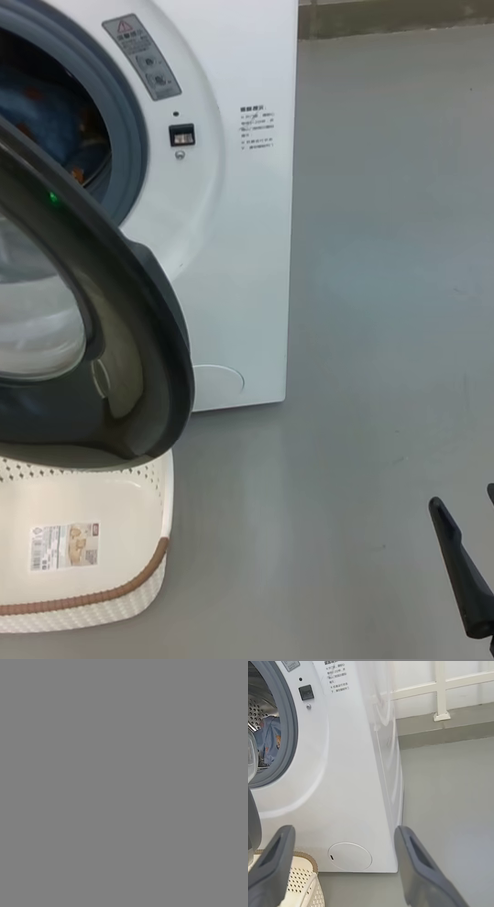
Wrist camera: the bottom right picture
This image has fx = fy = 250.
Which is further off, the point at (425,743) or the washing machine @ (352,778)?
the point at (425,743)

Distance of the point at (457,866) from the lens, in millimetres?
609 millimetres

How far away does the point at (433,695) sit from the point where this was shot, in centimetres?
121.7 centimetres

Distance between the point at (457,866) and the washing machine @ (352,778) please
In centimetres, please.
34.1 centimetres

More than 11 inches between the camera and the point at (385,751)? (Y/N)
Y

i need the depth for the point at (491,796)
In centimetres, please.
82.0 centimetres

